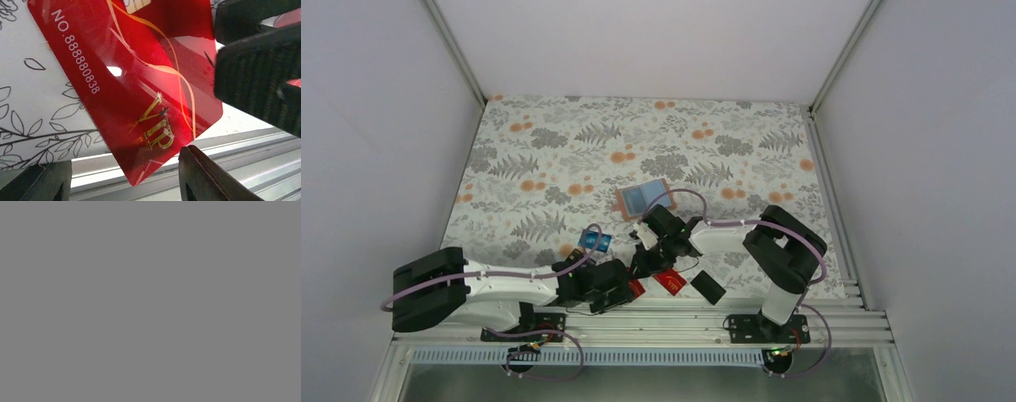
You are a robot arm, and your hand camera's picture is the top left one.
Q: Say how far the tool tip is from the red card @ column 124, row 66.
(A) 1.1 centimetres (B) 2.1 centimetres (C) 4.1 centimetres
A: C
